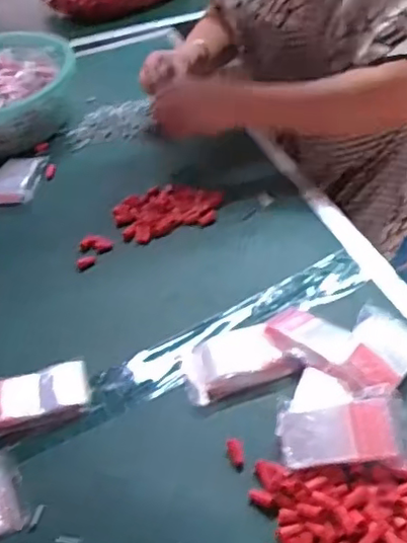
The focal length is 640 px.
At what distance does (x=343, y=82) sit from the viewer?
0.841 metres

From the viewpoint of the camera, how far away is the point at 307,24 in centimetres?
93.9

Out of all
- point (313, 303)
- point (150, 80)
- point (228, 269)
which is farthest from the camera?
point (150, 80)

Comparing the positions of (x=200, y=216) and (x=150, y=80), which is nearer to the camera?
(x=200, y=216)

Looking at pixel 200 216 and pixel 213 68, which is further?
pixel 213 68

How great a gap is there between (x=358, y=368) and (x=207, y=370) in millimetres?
151

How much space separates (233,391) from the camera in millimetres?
657

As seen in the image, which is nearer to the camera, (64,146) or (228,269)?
(228,269)

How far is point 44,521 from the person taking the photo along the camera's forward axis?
0.574m

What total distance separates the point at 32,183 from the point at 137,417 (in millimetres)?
446

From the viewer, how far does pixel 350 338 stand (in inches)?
26.08

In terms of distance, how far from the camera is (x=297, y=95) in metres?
0.841

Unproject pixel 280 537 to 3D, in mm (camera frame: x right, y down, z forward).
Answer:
(64, 218, 545)

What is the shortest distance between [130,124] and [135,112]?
2.4 cm

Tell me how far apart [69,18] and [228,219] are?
2.724 feet

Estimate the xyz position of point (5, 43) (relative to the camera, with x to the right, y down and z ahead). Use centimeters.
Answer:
(-34.8, -40.1, 109.9)

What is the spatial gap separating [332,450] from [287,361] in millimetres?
117

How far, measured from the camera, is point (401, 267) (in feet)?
4.030

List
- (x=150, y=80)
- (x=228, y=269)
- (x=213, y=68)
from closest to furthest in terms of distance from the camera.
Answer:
1. (x=228, y=269)
2. (x=150, y=80)
3. (x=213, y=68)

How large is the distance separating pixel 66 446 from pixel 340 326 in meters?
0.304

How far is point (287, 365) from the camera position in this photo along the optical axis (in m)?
0.671

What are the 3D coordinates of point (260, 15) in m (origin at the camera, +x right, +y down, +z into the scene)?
(0.089, -0.398, 0.981)

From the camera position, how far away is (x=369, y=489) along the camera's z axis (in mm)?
555
